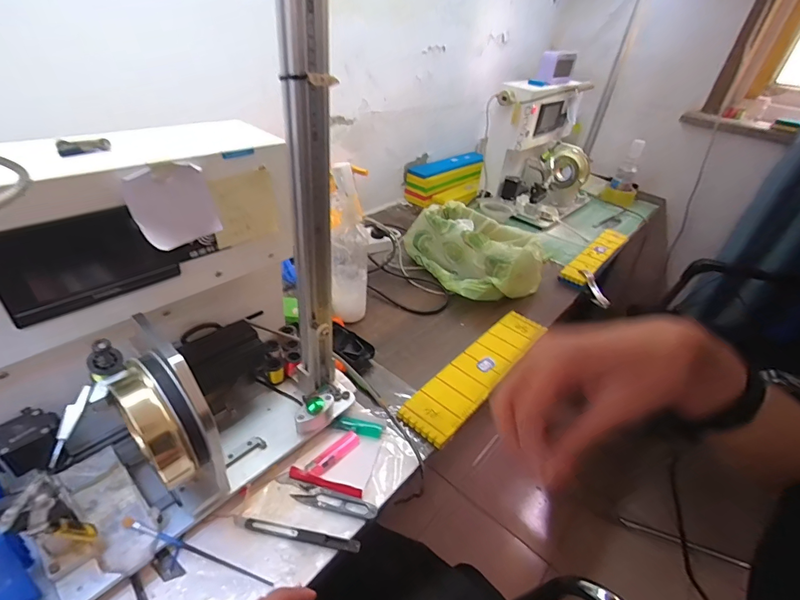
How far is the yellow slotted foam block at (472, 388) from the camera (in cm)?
65.2
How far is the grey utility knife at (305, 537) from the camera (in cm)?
43.7
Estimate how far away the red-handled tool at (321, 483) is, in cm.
48.1
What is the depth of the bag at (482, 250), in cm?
86.7
